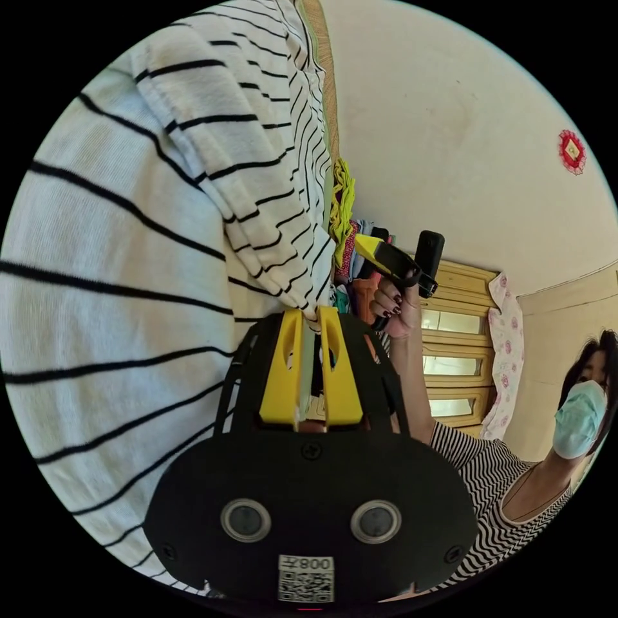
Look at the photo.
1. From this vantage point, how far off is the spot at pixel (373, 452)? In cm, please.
That's 4.5 centimetres.
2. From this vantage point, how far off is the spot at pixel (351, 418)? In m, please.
Maybe 0.061 metres.
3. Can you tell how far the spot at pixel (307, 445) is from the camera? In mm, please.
Close to 49 millimetres.
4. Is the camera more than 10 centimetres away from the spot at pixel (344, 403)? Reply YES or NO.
NO
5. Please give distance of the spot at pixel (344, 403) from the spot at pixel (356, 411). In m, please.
roughly 0.006 metres
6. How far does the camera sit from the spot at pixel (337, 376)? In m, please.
Roughly 0.077 metres from the viewpoint.
